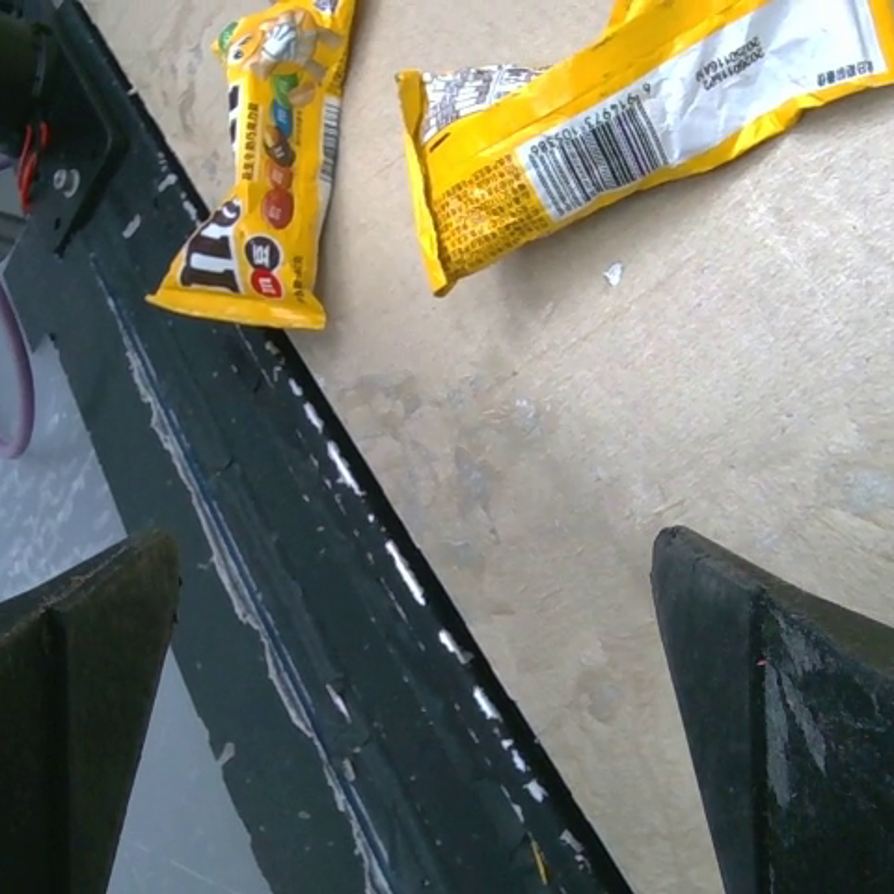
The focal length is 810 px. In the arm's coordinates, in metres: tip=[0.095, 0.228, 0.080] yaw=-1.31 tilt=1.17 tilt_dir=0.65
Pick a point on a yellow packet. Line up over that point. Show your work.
Yellow packet: pixel (241, 278)
Going straight down, the gripper lands at: (614, 546)
Gap right in the picture ≈ -0.116 m
Gap up in the picture ≈ 0.089 m
Picture right, in the arm's axes = (cos(yaw), sin(yaw)) = (cos(-1.31), sin(-1.31)) = (0.258, -0.966)
Picture up, in the arm's axes = (-sin(yaw), cos(yaw)) = (0.966, 0.258)
Move = gap right · picture right + gap up · picture up = -0.116 · (0.258, -0.966) + 0.089 · (0.966, 0.258) = (0.056, 0.135) m
New position = tip + move = (0.095, 0.228) + (0.056, 0.135) = (0.151, 0.363) m
Distance to move = √(0.056² + 0.135²) = 0.146 m
Lined up to begin with (within 0.02 m)? 0.146 ≥ 0.02, so no
